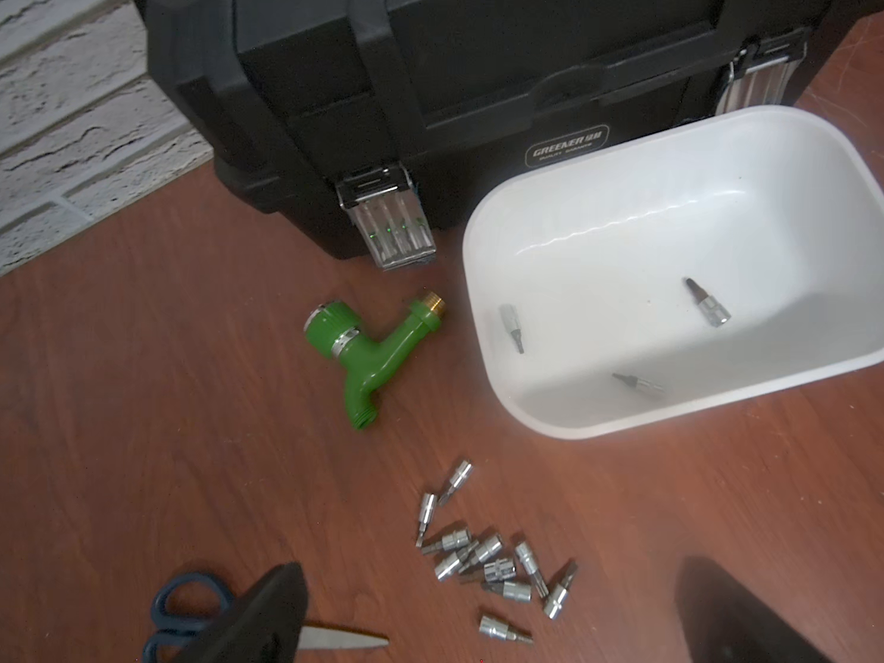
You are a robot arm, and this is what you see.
What vertical direction in the picture is the green tap fitting from the white storage box located at 740,200, up or down?
down

What horizontal direction, left or right, takes the white storage box located at 740,200 to the green tap fitting in this picture?
left

If the camera-carrying gripper advances 10 inches, do the fingertips stop short of the point even with the green tap fitting?
no

